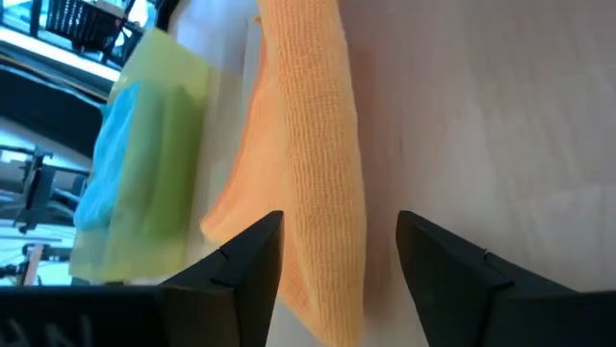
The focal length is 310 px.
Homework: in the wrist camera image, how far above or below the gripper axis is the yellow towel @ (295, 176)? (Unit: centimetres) 1.4 cm up
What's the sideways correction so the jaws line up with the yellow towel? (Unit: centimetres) 1.6 cm left
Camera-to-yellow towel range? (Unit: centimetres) 12.0 cm
